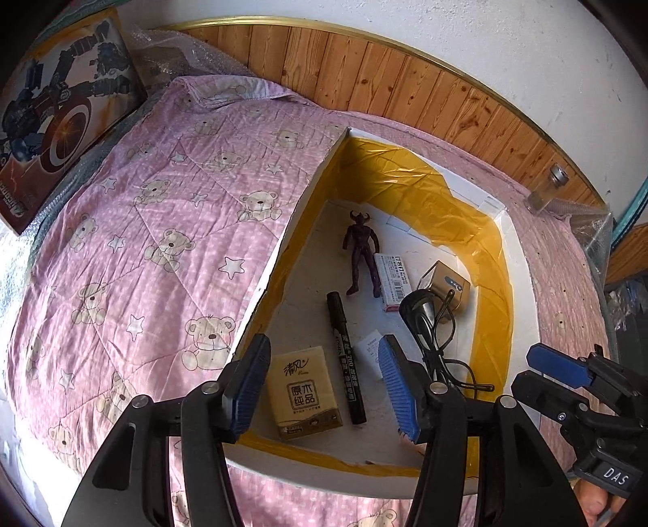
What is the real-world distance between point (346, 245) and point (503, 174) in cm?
66.4

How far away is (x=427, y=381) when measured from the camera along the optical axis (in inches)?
3.21

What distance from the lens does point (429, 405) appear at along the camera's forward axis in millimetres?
71

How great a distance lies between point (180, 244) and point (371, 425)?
0.948 feet

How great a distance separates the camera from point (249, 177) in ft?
1.120

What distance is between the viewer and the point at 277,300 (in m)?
0.225

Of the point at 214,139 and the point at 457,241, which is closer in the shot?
the point at 457,241

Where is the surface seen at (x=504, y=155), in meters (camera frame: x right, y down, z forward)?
(0.539, -0.358, 0.536)

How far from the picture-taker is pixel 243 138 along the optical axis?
1.288 ft

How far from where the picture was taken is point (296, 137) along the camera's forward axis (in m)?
0.421

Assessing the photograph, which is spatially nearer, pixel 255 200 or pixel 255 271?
pixel 255 271

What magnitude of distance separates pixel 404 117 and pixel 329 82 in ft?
0.694

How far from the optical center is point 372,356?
22.3 cm

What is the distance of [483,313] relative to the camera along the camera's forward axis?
247mm

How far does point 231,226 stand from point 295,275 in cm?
10.6

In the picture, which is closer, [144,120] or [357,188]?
[357,188]

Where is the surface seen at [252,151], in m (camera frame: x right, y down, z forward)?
(-0.123, -0.211, 0.376)

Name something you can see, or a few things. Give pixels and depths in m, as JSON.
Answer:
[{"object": "tissue pack", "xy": [304, 395], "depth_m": 0.187}]
